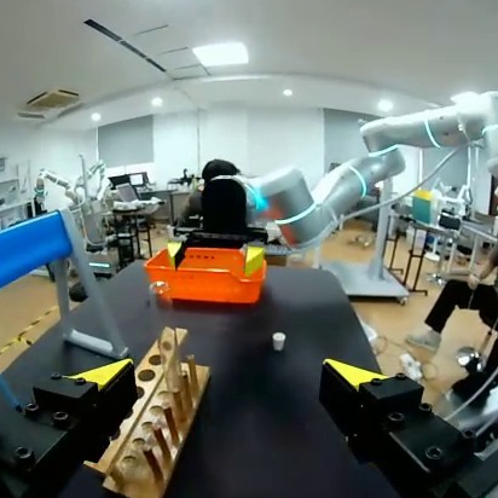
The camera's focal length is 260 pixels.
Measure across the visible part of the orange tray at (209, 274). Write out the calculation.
True span ~ 30.2 cm
Edge pixels: (146, 271), (263, 277)
Span in the image = sqrt((263 - 146)**2 + (277 - 271)**2) = 117 px
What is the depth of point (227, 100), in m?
4.23
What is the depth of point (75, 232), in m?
0.35
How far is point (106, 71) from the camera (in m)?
2.35
